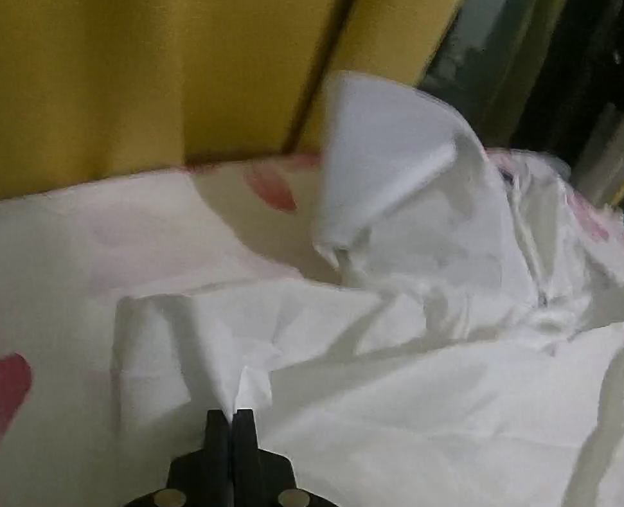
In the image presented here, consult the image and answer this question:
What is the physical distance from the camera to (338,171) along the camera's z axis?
0.505 ft

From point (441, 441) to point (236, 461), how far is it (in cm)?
8.3

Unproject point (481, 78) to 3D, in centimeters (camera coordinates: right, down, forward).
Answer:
(47.1, -47.5, 92.5)

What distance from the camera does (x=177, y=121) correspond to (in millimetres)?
184

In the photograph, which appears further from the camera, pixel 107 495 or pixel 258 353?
pixel 258 353

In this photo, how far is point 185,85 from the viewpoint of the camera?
0.18m

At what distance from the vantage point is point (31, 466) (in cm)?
8.4

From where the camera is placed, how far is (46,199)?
165mm

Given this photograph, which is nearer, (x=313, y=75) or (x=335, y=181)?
(x=335, y=181)

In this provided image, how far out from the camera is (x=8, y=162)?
0.14 m

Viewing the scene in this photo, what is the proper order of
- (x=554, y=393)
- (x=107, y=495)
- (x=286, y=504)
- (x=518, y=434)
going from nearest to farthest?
(x=286, y=504)
(x=107, y=495)
(x=518, y=434)
(x=554, y=393)

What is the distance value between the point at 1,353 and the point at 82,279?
47mm

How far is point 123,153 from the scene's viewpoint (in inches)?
7.17

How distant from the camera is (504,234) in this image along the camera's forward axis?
0.548 ft

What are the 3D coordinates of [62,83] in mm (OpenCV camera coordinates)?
(-100, -78, 133)

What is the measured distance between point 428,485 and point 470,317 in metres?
0.08

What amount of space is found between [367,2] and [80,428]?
0.807ft

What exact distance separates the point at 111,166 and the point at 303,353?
0.14m

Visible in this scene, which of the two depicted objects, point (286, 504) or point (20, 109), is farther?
point (20, 109)

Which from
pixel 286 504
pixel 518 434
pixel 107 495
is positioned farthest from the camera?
pixel 518 434

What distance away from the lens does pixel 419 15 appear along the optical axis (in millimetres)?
213

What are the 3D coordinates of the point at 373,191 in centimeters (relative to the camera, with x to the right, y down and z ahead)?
(2.5, -2.5, 15.5)

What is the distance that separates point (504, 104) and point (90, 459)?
3.864 ft
